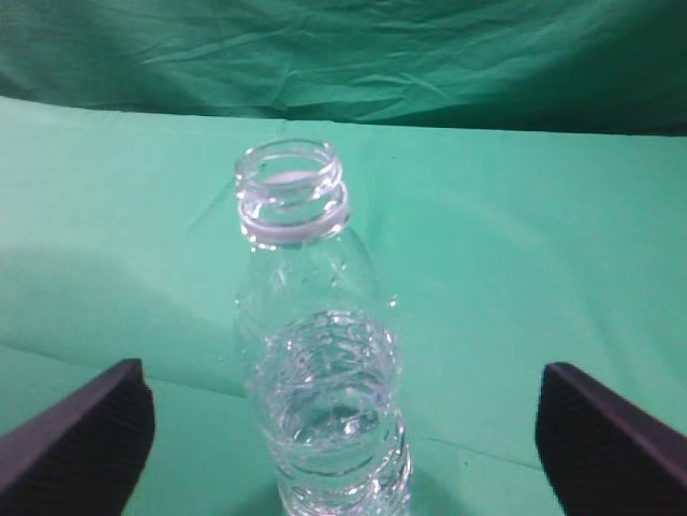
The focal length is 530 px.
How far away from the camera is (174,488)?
26.0 centimetres

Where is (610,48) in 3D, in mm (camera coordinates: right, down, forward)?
(230, -165, 462)

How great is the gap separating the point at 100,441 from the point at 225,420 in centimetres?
21.2

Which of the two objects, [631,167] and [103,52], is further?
[103,52]

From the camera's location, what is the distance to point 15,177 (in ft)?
1.800

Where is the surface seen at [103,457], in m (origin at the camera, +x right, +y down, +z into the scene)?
(-0.040, 0.036, 0.088)

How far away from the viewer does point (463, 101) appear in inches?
20.90

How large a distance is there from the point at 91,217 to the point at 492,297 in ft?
1.157

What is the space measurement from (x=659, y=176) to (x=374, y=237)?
8.81 inches

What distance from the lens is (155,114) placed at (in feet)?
2.148

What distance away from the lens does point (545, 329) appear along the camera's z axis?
30.6cm

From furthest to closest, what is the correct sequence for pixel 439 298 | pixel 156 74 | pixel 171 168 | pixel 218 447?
pixel 156 74 → pixel 171 168 → pixel 439 298 → pixel 218 447

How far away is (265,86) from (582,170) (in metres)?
0.356

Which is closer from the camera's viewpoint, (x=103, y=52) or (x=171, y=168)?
(x=171, y=168)

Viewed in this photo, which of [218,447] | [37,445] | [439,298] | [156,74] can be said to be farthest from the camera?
[156,74]

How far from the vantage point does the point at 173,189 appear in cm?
49.8

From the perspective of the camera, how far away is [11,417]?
307 mm

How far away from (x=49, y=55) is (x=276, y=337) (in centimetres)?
69.6

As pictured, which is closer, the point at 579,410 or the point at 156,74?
the point at 579,410

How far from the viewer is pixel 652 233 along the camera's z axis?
0.358m

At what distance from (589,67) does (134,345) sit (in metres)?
0.440

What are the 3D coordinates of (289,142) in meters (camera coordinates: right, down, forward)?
(-0.058, -0.098, 0.537)

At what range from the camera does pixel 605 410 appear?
0.086 meters
